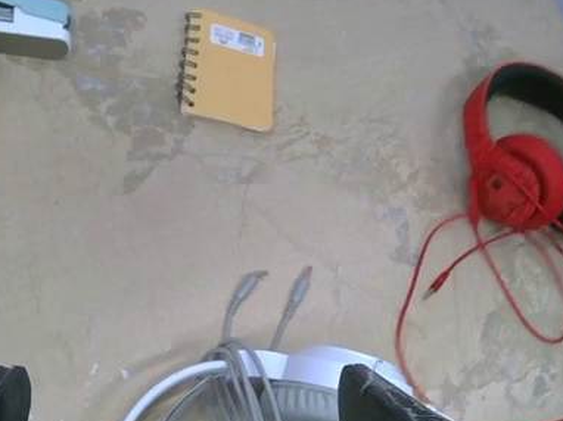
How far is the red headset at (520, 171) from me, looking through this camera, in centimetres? 56.4cm
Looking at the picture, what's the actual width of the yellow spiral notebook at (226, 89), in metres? 0.085m
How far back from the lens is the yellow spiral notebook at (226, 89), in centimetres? 54.1cm
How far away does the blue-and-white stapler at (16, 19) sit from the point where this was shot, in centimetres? 48.0cm
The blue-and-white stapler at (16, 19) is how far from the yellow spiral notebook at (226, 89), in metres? 0.175m
